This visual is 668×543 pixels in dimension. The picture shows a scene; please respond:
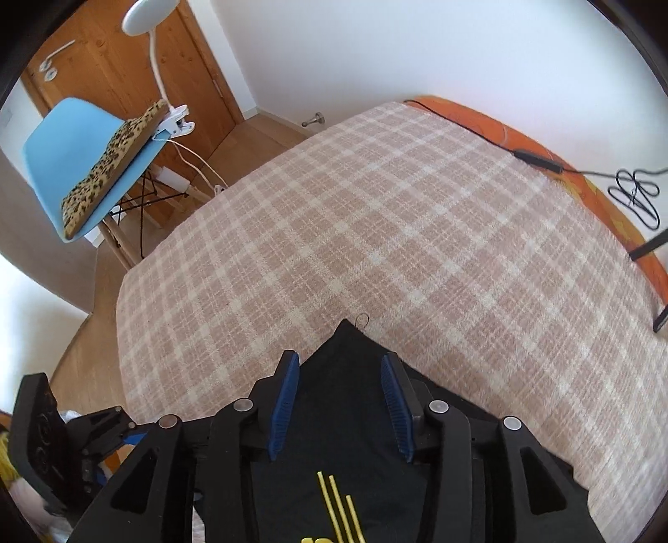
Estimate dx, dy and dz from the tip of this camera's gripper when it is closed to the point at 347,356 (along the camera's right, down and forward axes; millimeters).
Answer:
(6, 8, 37)

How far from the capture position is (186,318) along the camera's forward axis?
0.734 feet

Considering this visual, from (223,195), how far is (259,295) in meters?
0.180

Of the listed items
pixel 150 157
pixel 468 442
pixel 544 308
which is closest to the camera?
pixel 468 442

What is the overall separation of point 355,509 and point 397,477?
0.036m

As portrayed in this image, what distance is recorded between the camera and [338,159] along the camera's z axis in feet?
0.919

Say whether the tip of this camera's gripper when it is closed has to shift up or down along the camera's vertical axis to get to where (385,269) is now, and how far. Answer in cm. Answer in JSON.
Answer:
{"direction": "up", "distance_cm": 5.2}

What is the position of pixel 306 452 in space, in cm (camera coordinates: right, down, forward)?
(-2.0, 10.7, 14.5)

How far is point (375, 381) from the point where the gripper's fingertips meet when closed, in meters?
0.042

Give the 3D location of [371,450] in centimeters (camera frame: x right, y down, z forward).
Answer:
(2.1, 9.9, 13.7)

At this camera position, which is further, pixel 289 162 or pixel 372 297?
pixel 289 162

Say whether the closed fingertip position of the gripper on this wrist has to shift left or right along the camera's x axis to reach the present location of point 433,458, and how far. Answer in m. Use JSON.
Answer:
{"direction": "right", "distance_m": 0.029}

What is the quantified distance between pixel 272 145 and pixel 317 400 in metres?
1.097

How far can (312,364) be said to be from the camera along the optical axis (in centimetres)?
16.9

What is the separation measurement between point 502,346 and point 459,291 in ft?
0.175

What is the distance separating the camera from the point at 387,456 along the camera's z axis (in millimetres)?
132

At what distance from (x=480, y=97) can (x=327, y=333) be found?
42.2 cm

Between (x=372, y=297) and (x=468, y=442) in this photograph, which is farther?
(x=372, y=297)

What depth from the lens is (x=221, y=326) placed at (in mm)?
210

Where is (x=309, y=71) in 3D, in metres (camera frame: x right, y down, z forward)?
(-0.086, -0.679, 0.585)

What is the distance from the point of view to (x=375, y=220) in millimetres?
223

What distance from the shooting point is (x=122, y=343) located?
23.6cm

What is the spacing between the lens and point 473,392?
14.4 cm

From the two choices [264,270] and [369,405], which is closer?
[369,405]

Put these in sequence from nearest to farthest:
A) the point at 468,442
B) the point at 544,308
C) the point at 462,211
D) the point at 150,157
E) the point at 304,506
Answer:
the point at 468,442
the point at 304,506
the point at 544,308
the point at 462,211
the point at 150,157

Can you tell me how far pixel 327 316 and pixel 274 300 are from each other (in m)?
0.049

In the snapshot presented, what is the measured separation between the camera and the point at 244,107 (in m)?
1.131
